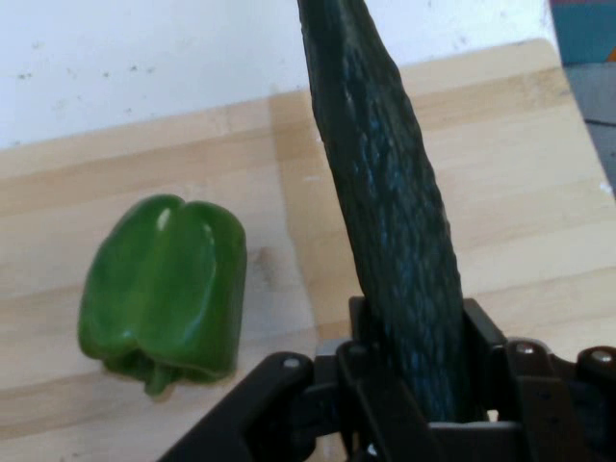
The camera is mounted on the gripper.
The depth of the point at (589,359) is 13.8 centimeters.
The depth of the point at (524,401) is 10.8 centimeters.
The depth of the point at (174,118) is 34.7 centimeters.
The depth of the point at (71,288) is 31.5 centimeters.
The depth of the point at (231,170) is 33.3 centimeters.
